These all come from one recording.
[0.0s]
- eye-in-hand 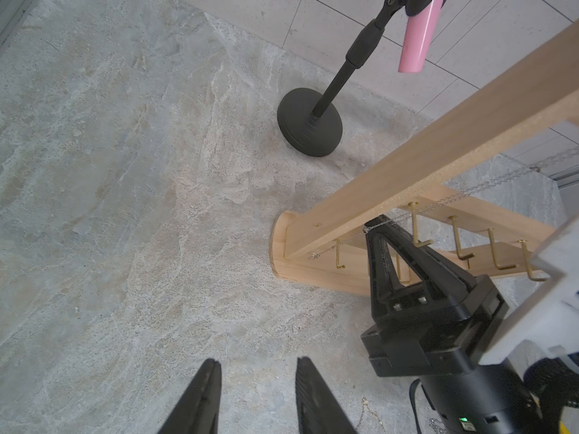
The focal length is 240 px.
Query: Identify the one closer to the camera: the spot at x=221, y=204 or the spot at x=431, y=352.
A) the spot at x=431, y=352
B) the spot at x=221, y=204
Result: A) the spot at x=431, y=352
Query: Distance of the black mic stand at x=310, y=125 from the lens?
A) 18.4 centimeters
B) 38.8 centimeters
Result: B) 38.8 centimeters
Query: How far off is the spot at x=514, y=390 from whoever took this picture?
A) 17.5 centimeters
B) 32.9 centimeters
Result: A) 17.5 centimeters
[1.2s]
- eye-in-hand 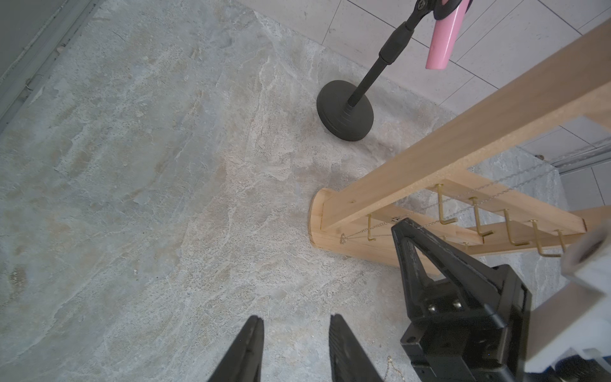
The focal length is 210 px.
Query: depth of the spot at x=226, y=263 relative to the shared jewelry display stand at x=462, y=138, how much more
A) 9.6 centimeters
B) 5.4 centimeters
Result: A) 9.6 centimeters
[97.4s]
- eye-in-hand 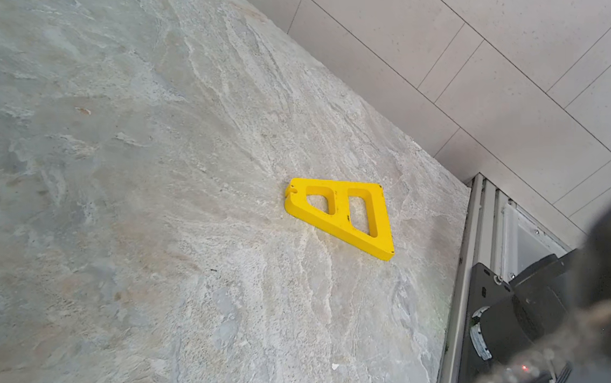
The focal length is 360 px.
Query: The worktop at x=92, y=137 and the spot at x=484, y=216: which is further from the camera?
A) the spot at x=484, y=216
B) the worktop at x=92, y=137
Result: A) the spot at x=484, y=216
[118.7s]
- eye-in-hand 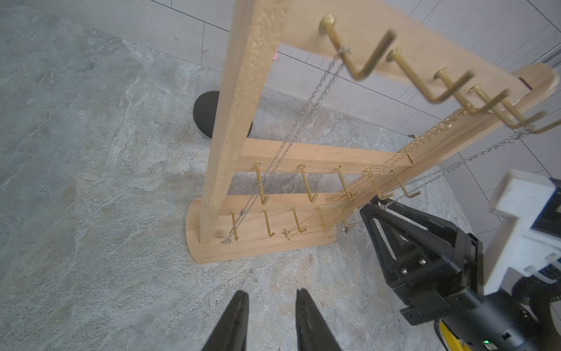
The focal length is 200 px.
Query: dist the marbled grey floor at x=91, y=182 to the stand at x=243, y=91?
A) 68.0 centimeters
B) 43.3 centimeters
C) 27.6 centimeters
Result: C) 27.6 centimeters
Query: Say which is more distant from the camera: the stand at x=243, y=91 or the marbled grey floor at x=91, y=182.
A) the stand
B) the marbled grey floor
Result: B) the marbled grey floor
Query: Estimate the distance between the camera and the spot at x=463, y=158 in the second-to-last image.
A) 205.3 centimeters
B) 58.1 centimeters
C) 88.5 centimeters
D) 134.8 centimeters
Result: B) 58.1 centimeters
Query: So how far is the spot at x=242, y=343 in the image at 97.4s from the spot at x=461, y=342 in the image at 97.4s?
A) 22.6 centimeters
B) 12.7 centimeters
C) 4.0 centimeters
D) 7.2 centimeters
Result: A) 22.6 centimeters
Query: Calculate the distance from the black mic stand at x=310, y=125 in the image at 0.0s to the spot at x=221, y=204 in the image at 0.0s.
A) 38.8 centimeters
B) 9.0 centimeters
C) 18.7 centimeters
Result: C) 18.7 centimeters
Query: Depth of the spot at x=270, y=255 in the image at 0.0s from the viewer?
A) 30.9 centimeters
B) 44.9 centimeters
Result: A) 30.9 centimeters
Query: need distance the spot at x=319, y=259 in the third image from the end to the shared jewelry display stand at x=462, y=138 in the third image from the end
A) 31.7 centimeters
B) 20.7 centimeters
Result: B) 20.7 centimeters
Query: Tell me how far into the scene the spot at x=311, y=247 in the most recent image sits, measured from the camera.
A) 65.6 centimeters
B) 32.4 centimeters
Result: B) 32.4 centimeters
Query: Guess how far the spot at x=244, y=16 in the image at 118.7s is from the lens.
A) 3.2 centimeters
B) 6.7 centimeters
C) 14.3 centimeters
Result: B) 6.7 centimeters
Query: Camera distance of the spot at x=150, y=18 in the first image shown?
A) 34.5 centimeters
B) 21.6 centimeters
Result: A) 34.5 centimeters
